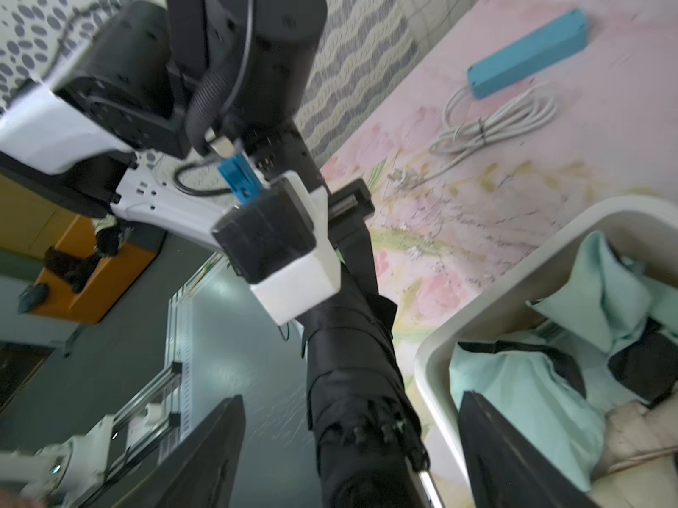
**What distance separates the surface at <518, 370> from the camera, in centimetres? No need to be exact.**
about 20 centimetres

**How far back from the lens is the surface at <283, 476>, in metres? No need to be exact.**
about 0.45 metres

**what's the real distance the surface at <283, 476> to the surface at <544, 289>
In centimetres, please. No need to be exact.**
about 45 centimetres

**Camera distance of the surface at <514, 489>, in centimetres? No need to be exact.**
about 7 centimetres

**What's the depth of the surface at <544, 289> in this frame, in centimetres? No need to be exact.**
about 24 centimetres

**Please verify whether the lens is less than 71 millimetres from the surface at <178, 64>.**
no

